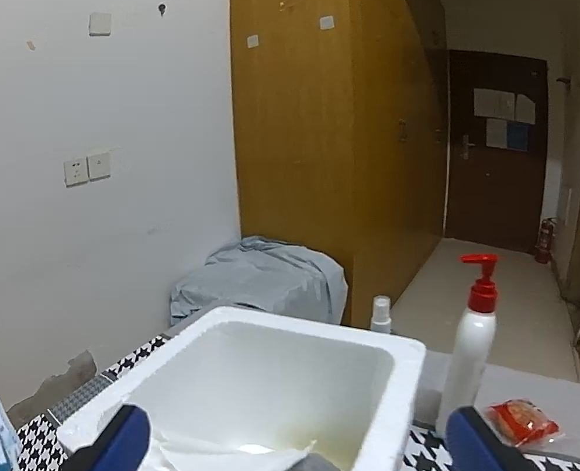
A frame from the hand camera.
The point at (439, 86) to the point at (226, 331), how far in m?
Best guess: 3.22 metres.

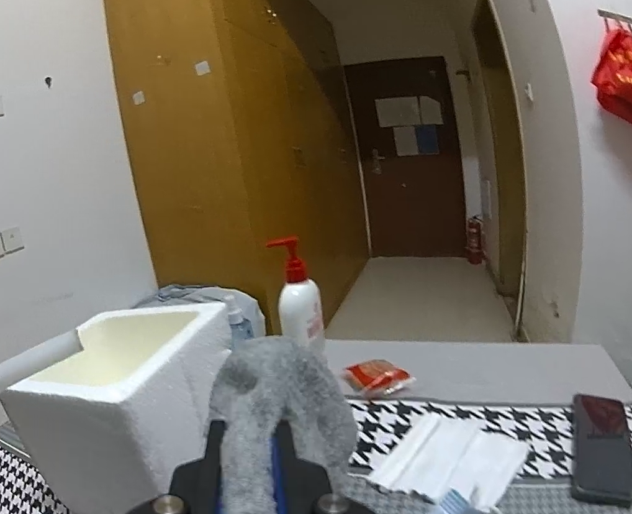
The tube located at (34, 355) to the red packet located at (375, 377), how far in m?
Best guess: 0.38 metres.

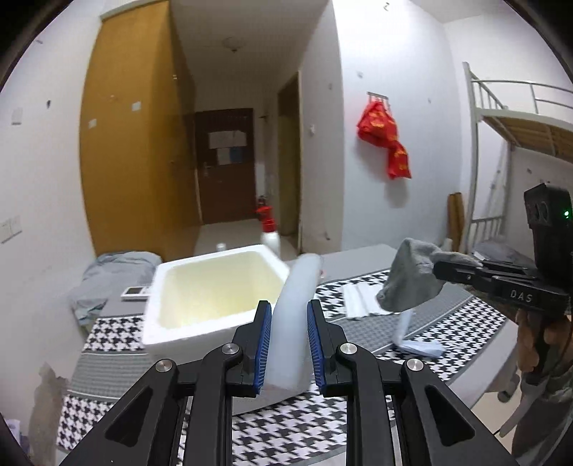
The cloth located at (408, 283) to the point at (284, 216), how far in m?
Best guess: 2.87 metres.

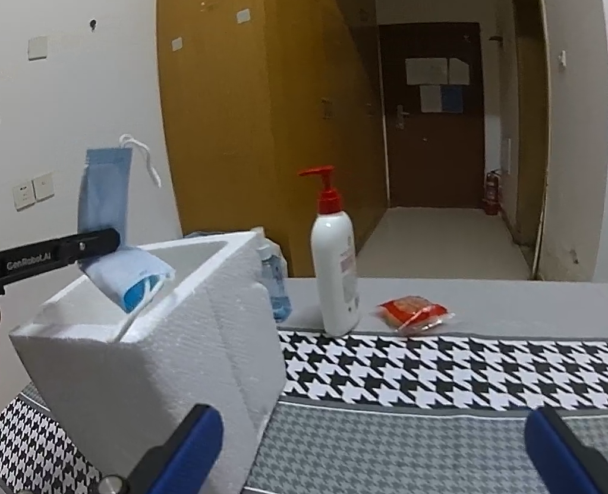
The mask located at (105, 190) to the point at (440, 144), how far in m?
Best guess: 3.76 metres.

